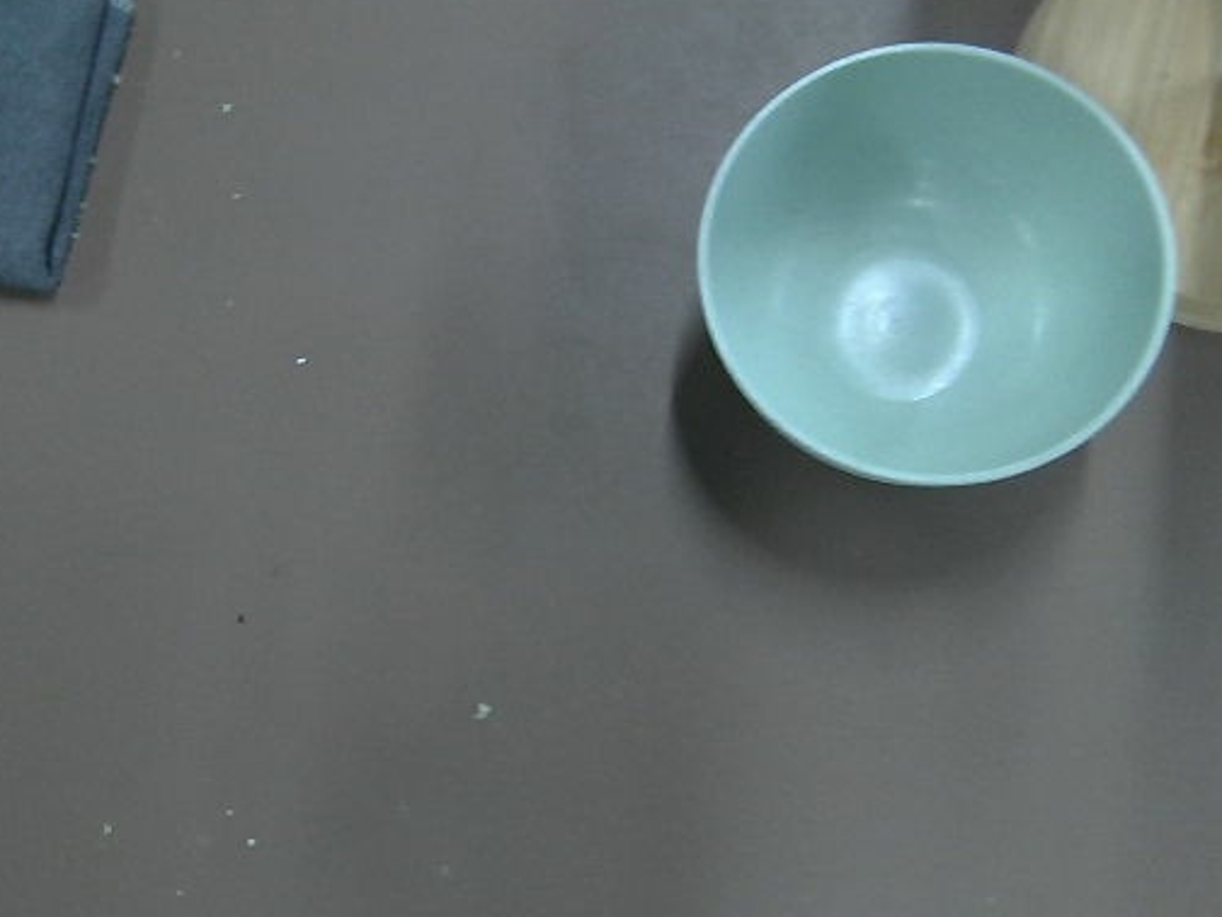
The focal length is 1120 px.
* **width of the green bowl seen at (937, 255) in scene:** 134 mm
